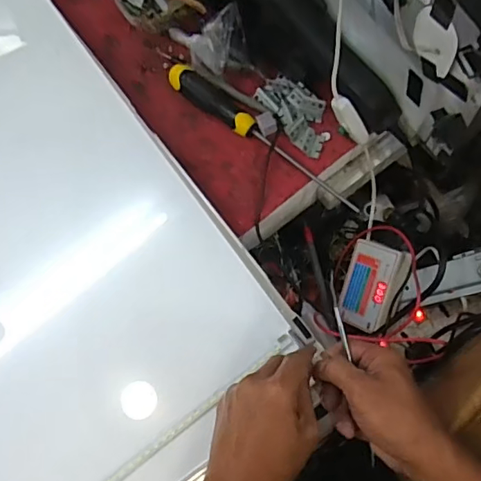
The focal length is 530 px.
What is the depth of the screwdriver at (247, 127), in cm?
54.1
